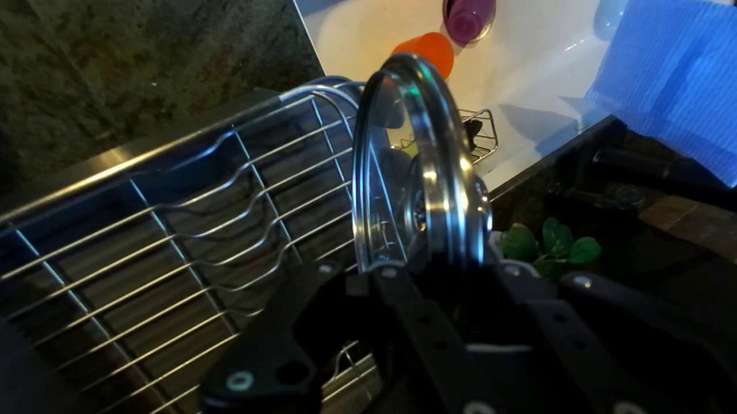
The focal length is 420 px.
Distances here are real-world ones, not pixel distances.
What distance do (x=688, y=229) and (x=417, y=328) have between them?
62.7 centimetres

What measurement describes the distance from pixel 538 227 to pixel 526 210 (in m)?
0.04

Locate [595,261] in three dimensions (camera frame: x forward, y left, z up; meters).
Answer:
(0.517, -0.273, -0.064)

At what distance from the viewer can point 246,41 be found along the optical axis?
39.0cm

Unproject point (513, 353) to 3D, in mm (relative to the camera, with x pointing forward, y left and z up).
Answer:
(95, -32, -33)

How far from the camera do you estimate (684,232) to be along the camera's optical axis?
56.0 cm

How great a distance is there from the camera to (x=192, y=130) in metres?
0.29

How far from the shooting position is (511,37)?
0.77 meters

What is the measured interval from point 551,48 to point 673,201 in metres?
0.38

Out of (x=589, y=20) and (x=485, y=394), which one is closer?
(x=485, y=394)

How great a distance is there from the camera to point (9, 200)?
0.913 feet

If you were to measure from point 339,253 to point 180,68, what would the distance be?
232mm

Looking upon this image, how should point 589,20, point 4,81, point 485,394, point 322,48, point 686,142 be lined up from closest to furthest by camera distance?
point 485,394 → point 4,81 → point 686,142 → point 322,48 → point 589,20

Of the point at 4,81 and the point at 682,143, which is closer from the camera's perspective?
the point at 4,81

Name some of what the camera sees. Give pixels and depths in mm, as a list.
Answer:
- lid [446, 167]: 140 mm

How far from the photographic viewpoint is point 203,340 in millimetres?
417

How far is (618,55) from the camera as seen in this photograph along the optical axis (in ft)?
1.91

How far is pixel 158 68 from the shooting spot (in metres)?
0.37
